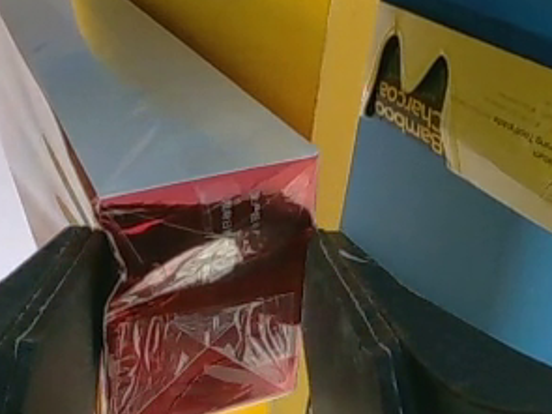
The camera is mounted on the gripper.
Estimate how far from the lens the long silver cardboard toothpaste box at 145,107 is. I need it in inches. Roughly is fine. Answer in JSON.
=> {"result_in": 6}
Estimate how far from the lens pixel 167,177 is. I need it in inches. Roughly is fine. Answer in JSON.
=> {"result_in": 5}
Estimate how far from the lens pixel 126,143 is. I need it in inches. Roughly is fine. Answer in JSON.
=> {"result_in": 5}
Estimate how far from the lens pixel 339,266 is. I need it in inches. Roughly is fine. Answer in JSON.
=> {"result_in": 5}
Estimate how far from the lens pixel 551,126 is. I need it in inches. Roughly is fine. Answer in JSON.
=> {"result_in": 8}
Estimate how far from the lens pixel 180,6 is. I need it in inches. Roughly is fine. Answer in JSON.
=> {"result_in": 8}
